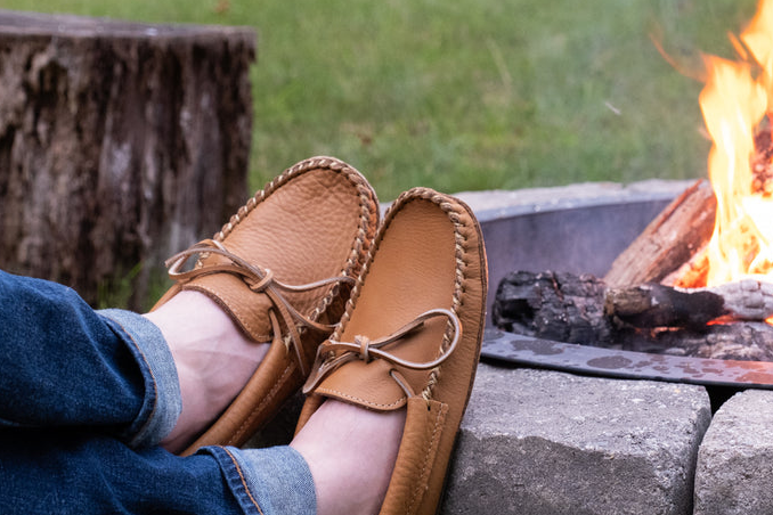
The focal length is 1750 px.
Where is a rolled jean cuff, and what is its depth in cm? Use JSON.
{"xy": [152, 374], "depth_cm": 122.6}
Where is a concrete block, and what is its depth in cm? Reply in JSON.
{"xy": [575, 483], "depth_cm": 120.8}
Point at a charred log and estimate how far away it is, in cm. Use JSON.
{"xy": [647, 313], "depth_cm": 143.6}
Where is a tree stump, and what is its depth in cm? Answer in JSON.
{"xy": [62, 138], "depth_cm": 204.4}
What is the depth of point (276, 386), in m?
1.372
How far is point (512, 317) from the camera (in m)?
1.496
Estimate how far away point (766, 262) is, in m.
1.546
